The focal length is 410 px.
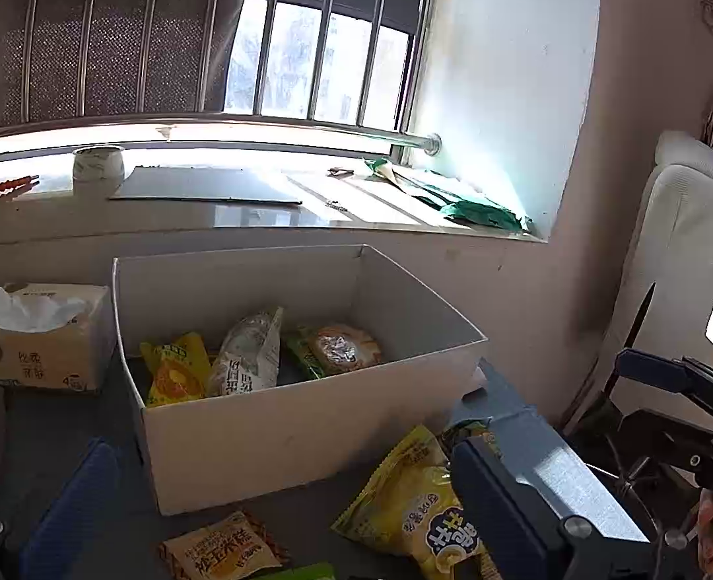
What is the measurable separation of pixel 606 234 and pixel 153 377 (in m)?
1.021

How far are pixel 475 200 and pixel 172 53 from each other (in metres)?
0.671

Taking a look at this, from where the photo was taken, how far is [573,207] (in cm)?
76.5

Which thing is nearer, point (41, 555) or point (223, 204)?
point (41, 555)

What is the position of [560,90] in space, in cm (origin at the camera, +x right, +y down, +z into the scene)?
(43.4, -40.9, 69.0)

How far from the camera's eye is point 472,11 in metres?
0.842

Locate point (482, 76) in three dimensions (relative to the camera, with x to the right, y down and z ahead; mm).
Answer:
(326, -519, 869)

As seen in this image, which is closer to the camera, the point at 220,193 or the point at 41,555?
the point at 41,555

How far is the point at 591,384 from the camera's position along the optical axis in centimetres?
128.4

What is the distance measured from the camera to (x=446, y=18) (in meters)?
0.927

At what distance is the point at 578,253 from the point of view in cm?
85.7

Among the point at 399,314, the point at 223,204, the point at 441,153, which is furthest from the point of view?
the point at 441,153

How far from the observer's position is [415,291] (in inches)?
16.84

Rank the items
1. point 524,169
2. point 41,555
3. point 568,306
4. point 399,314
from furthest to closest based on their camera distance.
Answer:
point 568,306, point 524,169, point 399,314, point 41,555

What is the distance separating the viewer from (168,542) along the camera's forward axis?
21.3 centimetres

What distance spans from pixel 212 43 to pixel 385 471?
0.834m

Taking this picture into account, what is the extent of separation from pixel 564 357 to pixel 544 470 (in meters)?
0.829

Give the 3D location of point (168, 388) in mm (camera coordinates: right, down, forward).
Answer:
(-164, 86, 322)

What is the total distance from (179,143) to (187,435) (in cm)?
79.3

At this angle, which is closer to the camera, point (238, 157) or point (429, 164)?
point (238, 157)

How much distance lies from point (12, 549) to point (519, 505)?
106mm

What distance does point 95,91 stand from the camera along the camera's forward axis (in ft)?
2.060

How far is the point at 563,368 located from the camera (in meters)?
1.131
